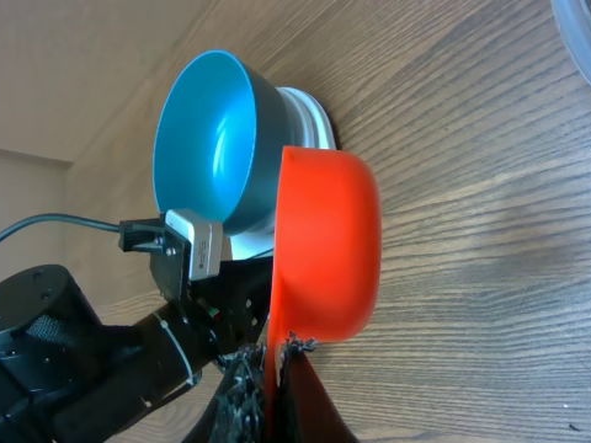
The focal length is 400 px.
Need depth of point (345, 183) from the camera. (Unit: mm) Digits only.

110

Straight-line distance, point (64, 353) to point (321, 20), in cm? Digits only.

35.9

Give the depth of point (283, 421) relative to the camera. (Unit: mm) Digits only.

69

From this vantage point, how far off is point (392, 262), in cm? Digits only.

31.7

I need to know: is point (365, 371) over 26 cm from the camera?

yes

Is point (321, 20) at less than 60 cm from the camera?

yes

